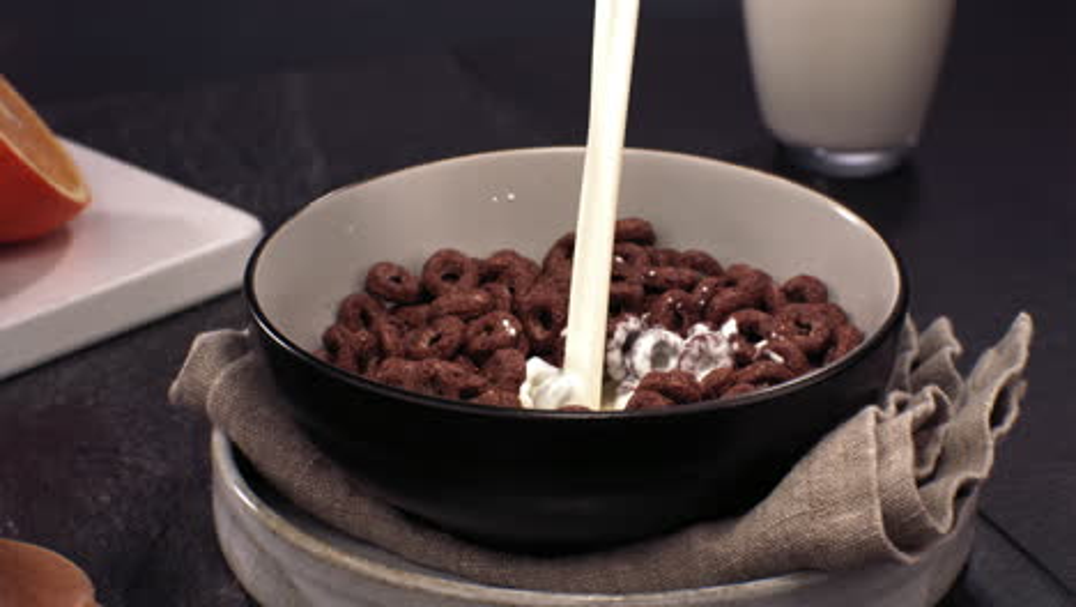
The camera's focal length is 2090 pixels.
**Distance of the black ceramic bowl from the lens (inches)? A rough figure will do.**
about 17 inches

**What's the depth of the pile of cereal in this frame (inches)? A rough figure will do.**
about 21 inches

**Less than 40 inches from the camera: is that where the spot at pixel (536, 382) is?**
yes

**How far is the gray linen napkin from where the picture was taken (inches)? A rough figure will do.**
about 18 inches

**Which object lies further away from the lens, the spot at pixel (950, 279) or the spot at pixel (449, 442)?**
the spot at pixel (950, 279)

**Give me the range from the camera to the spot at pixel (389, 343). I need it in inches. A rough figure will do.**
about 20 inches

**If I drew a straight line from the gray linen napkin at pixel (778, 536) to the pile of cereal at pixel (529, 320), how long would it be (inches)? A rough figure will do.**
about 4 inches

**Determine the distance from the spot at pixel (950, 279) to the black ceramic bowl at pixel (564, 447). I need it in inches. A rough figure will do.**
about 10 inches

